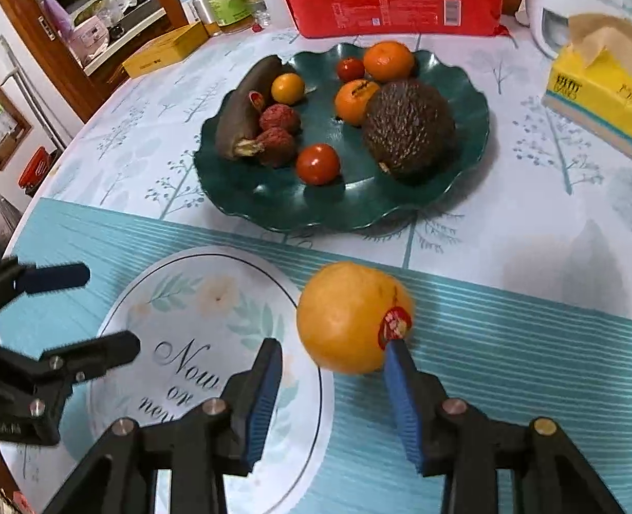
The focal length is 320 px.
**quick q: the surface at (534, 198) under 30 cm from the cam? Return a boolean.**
true

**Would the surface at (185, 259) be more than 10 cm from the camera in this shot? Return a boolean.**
true

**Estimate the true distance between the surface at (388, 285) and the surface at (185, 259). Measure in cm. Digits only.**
16.0

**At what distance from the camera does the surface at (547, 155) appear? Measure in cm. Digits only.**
18.9

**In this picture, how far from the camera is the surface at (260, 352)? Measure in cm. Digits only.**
10.9

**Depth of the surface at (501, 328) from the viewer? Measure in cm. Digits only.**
14.6

